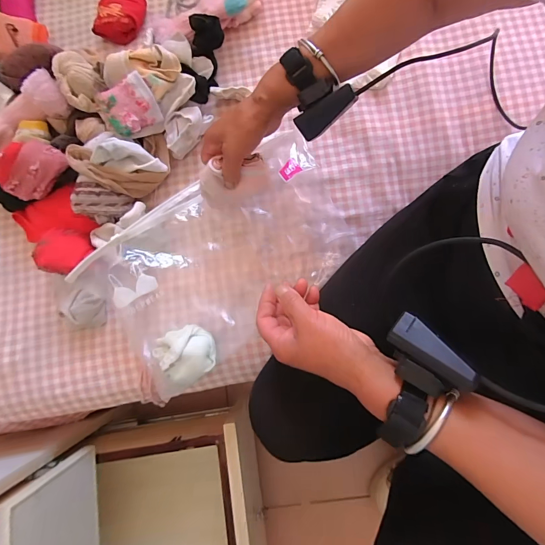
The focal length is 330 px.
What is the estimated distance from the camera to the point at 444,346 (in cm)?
26.3

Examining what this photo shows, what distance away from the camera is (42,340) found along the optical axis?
20.13 inches

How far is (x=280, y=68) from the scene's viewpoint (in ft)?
1.069

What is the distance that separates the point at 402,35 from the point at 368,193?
23.3cm

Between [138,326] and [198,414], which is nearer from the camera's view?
[138,326]

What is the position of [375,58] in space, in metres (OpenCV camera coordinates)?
(0.109, -0.227, 0.313)

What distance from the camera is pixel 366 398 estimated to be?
0.951 ft

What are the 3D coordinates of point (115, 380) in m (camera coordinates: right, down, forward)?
(-0.219, 0.145, 0.504)

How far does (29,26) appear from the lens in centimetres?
49.5

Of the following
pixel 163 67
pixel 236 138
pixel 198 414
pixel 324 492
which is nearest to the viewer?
pixel 236 138

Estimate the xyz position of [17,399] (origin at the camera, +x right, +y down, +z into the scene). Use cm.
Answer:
(-35.7, 17.1, 51.4)

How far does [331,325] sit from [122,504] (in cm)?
65.0

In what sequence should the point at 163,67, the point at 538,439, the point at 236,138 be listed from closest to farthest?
the point at 538,439 → the point at 236,138 → the point at 163,67

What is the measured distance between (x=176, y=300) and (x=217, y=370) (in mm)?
116

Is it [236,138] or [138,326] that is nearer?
[236,138]

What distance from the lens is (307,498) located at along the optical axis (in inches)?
30.32

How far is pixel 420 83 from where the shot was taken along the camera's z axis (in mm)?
471

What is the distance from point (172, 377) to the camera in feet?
1.534

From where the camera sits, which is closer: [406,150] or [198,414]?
[406,150]

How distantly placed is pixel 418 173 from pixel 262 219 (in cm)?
25.8

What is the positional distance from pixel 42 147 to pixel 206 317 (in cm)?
32.0

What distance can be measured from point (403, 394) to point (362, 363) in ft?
0.124

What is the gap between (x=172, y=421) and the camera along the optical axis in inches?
27.09
